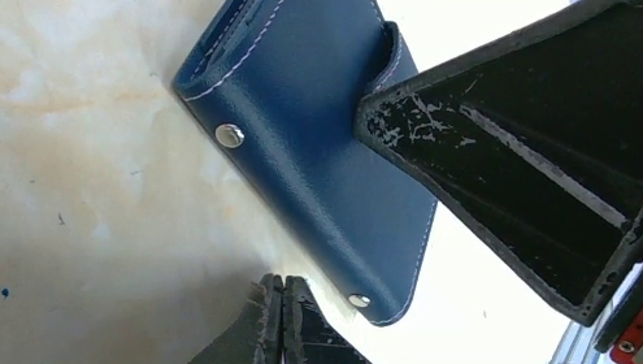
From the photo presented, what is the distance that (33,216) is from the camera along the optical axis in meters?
0.098

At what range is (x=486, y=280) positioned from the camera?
299mm

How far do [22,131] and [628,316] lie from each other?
121mm

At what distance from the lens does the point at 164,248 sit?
4.84 inches

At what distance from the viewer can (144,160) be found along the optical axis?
0.120 metres

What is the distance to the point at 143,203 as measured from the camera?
0.391ft

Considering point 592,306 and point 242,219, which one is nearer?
point 592,306

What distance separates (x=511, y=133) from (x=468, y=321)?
165 mm

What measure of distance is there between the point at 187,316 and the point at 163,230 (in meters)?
0.021

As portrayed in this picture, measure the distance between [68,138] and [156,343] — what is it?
0.048 m

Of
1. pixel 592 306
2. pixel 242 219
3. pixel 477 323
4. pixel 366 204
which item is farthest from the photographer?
pixel 477 323

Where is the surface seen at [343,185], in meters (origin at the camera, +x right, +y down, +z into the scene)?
(0.006, 0.001, 0.158)

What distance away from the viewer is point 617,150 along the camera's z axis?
12.0 centimetres

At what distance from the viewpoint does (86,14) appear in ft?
0.362

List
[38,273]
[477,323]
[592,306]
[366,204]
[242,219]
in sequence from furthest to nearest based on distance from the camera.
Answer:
[477,323], [366,204], [242,219], [592,306], [38,273]

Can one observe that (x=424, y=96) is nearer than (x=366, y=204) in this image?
Yes

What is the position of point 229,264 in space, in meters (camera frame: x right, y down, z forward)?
(-0.023, 0.021, 0.140)

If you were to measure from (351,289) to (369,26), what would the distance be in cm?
7.9

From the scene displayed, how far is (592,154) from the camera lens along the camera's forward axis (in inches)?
4.85

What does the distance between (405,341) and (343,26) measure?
12.4 centimetres

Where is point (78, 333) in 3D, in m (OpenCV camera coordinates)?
(-0.047, 0.029, 0.104)

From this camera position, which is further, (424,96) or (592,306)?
(424,96)

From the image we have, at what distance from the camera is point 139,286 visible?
117 millimetres
